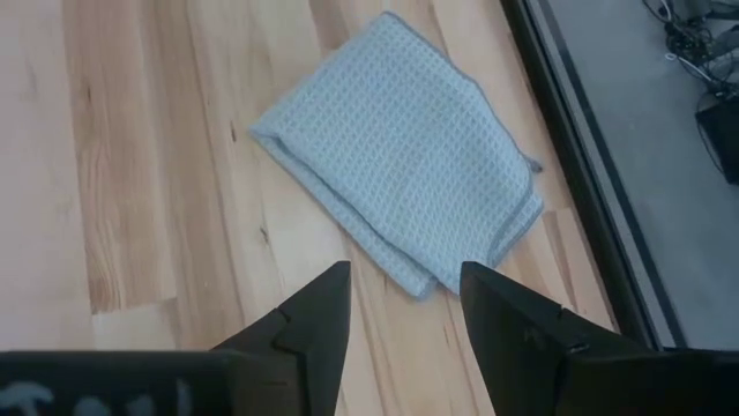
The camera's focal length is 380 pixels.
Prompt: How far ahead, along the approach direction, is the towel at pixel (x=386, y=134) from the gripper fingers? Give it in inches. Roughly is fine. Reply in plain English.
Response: The forward offset of the towel at pixel (x=386, y=134) from the gripper's fingertips along the gripper's pointing direction is 9 in.

